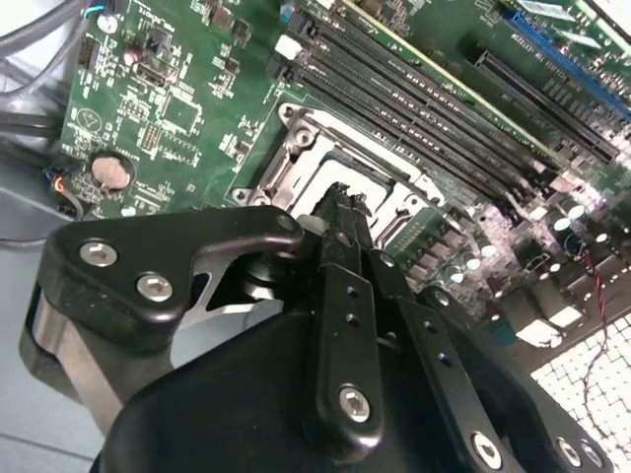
In camera coordinates, the spot at pixel (x=336, y=237) has a depth of 5 inches.
In camera coordinates, the spot at pixel (x=189, y=120) has a depth of 8 inches.
In camera coordinates, the spot at pixel (x=372, y=201) has a depth of 8 inches.
In camera coordinates, the spot at pixel (x=508, y=244) has a depth of 9 inches.
In camera coordinates, the spot at pixel (x=395, y=247) has a depth of 9 inches.
